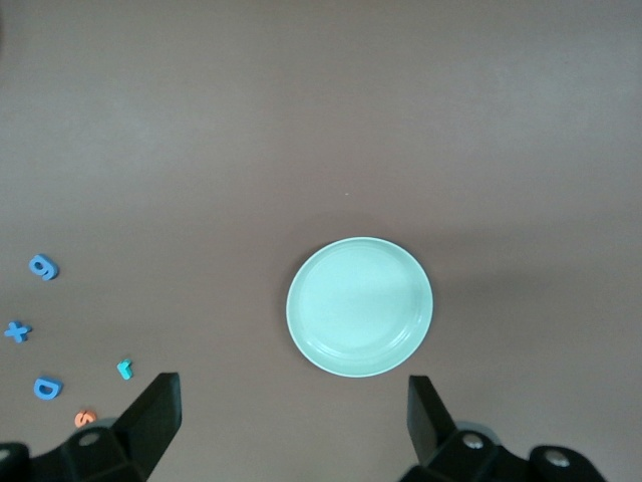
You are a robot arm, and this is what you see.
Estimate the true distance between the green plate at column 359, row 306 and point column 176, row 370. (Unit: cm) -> 27.6 centimeters
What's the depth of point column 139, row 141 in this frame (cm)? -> 48.9 centimeters
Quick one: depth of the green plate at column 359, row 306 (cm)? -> 54.3 centimeters
